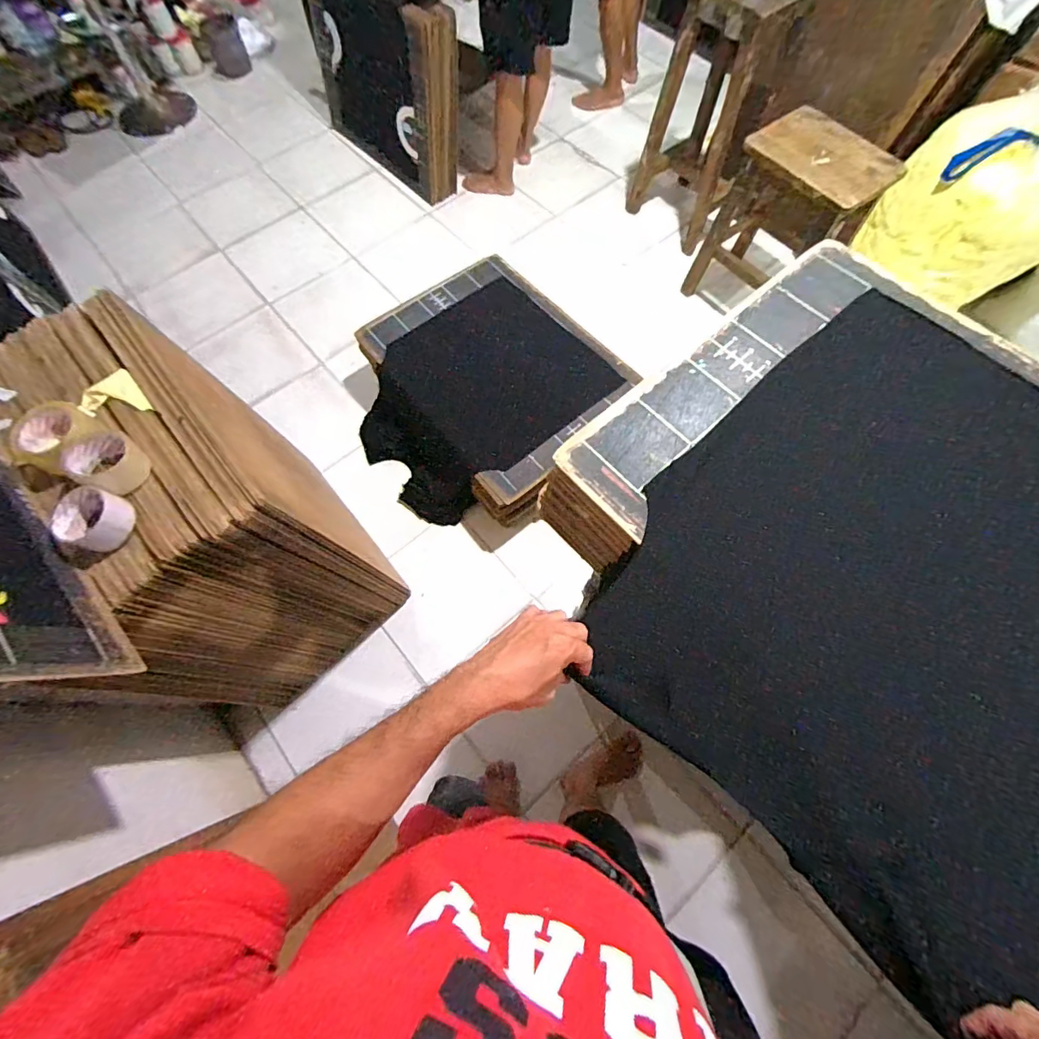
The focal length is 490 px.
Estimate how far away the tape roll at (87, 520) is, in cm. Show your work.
Endpoints: (50, 520), (136, 520)
Physical size ≈ 12.4 cm
Size in pixels = 136 - 50 = 86 px
Depth = focal length × physical size / size in pixels = 490 × 12.4 / 86 = 70.7 cm
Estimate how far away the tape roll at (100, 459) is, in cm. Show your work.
Endpoints: (60, 463), (151, 463)
Physical size ≈ 13.6 cm
Size in pixels = 151 - 60 = 91 px
Depth = focal length × physical size / size in pixels = 490 × 13.6 / 91 = 73.2 cm
